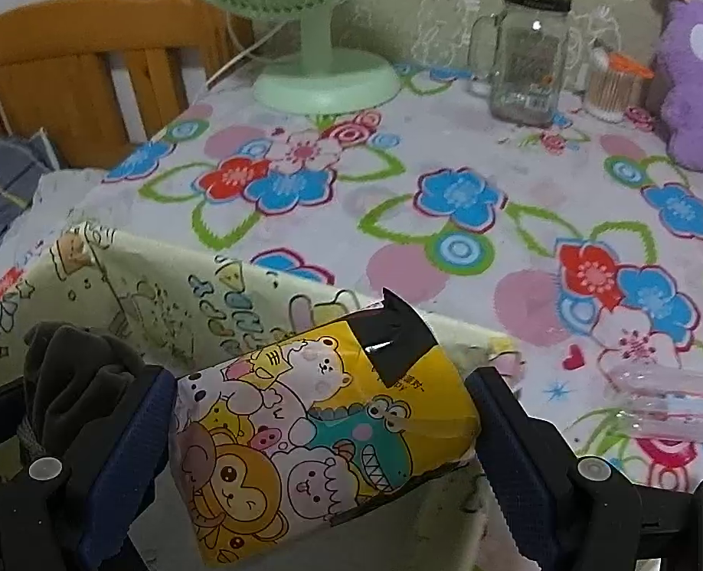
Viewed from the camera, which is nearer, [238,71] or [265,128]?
[265,128]

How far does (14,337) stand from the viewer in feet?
0.537

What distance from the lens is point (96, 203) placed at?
372 mm

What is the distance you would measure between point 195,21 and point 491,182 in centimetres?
48.3

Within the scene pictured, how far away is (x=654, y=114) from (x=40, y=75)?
1.050 metres

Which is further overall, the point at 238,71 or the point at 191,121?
the point at 238,71

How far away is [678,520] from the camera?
0.063 meters

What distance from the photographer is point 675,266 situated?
306 millimetres

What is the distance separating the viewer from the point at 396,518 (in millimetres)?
193

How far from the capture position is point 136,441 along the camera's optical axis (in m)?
0.087

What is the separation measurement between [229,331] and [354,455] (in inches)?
4.19

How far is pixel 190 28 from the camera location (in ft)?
1.902

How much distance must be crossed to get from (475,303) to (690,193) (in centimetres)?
29.2

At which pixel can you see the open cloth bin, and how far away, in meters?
(140,293), 0.204 meters

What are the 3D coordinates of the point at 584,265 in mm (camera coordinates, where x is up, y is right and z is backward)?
(12, 168, -310)

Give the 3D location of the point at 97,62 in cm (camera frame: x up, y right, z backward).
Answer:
(38.4, -43.9, -66.8)

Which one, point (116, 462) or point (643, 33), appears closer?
point (116, 462)

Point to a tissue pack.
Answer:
[324, 446]

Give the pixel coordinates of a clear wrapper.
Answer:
(680, 404)

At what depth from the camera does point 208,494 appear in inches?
3.81
